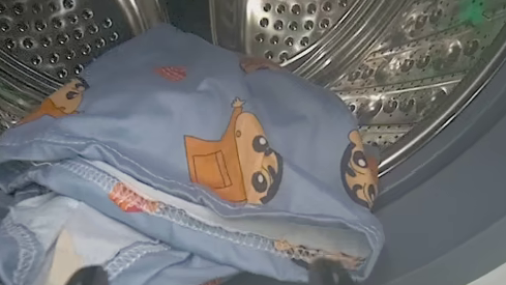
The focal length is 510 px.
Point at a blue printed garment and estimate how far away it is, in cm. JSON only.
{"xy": [184, 169], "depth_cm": 20.9}
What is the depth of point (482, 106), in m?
0.249
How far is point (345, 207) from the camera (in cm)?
21.3
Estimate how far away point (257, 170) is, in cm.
21.2
